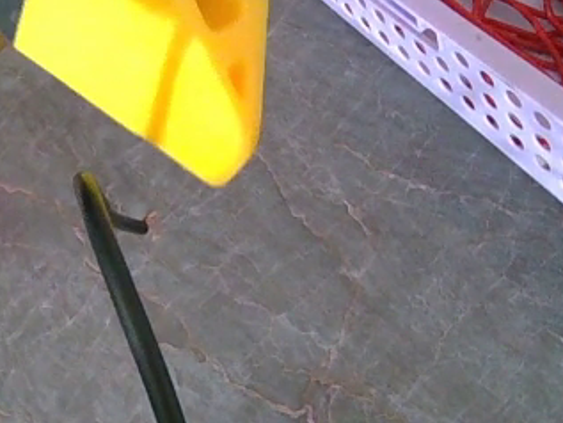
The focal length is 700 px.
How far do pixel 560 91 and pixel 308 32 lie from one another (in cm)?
18.8

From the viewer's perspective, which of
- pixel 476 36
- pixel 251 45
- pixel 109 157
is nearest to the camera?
pixel 251 45

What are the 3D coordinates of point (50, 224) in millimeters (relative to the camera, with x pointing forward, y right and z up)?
(387, -132, -7)

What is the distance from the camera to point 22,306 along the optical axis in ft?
1.191

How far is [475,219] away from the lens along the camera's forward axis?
31.9 centimetres

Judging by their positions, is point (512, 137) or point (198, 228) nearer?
point (512, 137)

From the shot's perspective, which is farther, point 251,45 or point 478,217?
point 478,217

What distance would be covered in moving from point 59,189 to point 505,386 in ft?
0.857

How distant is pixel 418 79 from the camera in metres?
0.358

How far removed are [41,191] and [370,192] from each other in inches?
7.64

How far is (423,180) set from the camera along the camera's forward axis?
1.103 ft

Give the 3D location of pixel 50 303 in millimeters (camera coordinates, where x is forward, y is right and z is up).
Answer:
(359, -124, -49)

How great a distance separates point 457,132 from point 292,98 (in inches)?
3.53

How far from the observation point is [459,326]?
0.972 ft

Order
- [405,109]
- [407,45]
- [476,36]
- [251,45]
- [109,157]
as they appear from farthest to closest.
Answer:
[109,157] → [405,109] → [407,45] → [476,36] → [251,45]

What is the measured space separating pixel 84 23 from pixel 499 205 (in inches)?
9.12

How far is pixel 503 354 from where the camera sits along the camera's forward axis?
0.938ft

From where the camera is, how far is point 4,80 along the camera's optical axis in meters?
0.463

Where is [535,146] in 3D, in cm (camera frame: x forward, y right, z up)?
(29.3, 10.1, 2.5)

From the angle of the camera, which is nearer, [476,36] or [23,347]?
[476,36]

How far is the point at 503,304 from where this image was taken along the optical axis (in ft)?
0.971

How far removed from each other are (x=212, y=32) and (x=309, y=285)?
0.699 feet

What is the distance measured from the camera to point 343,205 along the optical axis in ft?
1.119
